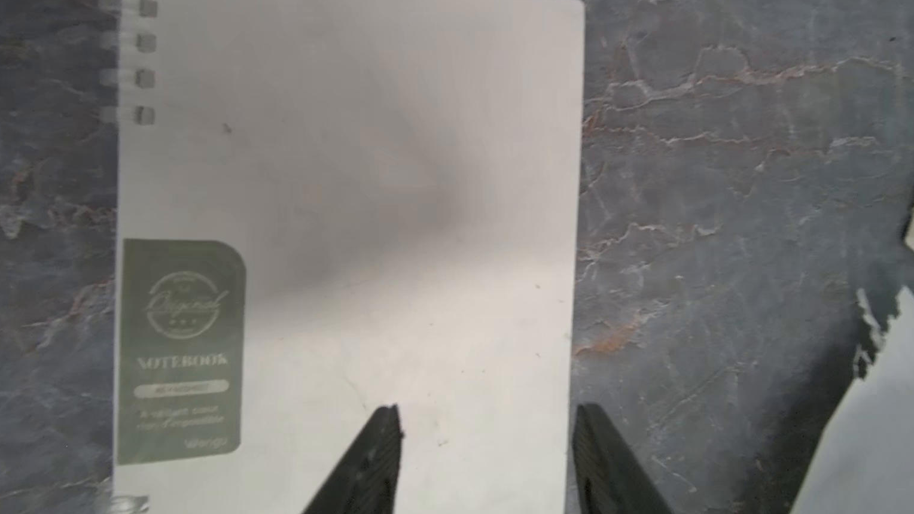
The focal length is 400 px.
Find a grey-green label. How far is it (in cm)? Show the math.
Location: (182, 288)
Opposite edges: (179, 458), (183, 240)
Size in pixels = √((183 − 179)² + (458 − 240)²) = 218 px
Physical size ≈ 6.7 cm
Distance = focal length × physical size / size in pixels = 400 × 6.7 / 218 = 12.3 cm
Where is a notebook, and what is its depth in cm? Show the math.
Location: (349, 114)
Opposite edges: (117, 243), (575, 243)
Size in pixels = 575 − 117 = 458 px
Physical size ≈ 15.8 cm
Distance = focal length × physical size / size in pixels = 400 × 15.8 / 458 = 13.8 cm
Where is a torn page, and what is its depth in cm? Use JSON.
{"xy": [907, 450], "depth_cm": 23.0}
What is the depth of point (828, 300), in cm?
21.1
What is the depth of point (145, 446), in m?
0.127
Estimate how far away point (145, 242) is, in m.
0.125
